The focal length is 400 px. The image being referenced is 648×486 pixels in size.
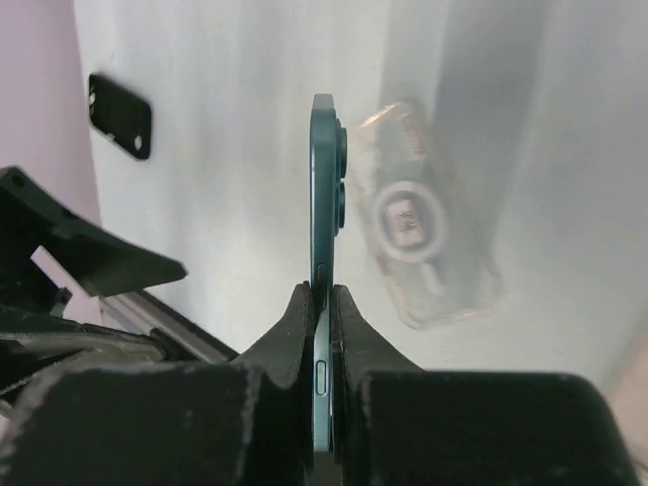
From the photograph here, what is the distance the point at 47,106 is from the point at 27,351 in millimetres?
533

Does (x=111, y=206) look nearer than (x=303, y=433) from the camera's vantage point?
No

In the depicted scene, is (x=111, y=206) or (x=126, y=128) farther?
(x=111, y=206)

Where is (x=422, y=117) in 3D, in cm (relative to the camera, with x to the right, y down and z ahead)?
(6.1, -8.3, 25.6)

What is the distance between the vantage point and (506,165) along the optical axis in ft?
0.757

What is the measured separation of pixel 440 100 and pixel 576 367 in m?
0.180

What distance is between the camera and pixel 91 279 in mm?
271

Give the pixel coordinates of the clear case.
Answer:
(430, 228)

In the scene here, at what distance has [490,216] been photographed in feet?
0.799

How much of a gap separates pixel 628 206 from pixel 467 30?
13.0 cm

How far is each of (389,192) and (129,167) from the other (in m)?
0.420

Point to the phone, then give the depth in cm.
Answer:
(324, 192), 11.9 cm

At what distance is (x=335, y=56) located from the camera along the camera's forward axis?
0.948 ft

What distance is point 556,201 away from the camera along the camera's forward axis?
0.717ft

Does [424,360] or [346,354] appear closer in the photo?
[346,354]

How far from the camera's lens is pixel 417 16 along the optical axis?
24.5cm

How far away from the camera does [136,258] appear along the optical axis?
26.3cm

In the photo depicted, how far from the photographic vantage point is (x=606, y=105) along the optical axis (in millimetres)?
195

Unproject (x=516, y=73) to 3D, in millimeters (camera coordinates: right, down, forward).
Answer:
(104, -95, 217)
